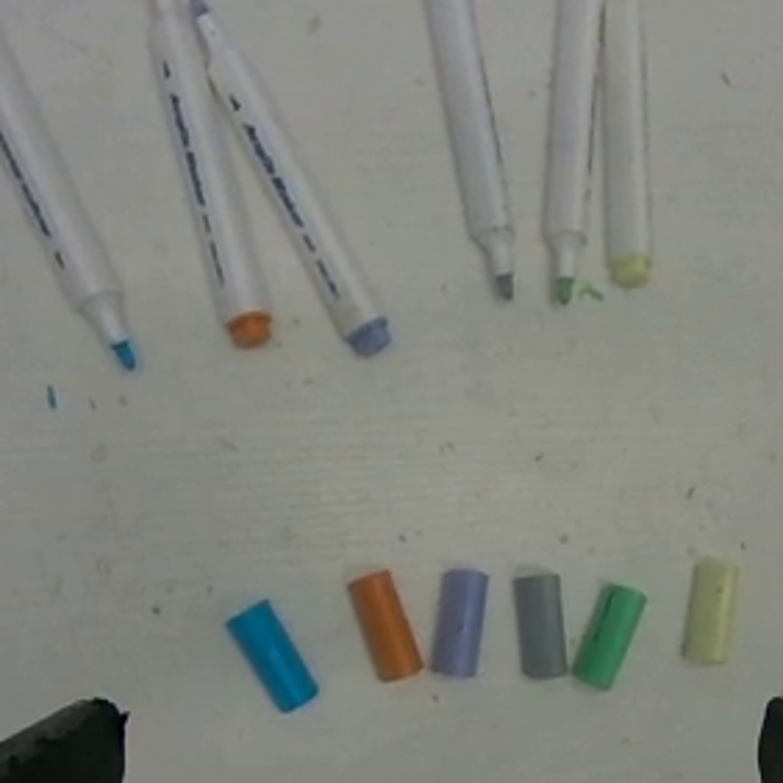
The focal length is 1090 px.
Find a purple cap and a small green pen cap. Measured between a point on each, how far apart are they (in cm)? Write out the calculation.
Purple cap: pixel (462, 587), depth ≈ 31.2 cm
Small green pen cap: pixel (603, 648), depth ≈ 32.1 cm
Gap across the image ≈ 4.5 cm
Depth gap = 32.1 - 31.2 = 0.9 cm
Total distance = √(gap across the image² + depth gap²) = √(4.5² + 0.9²) = 4.6 cm
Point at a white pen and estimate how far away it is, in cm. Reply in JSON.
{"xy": [320, 245], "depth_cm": 30.5}
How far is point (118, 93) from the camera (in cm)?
30.2
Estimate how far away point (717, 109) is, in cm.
35.2
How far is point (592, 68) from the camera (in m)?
0.337
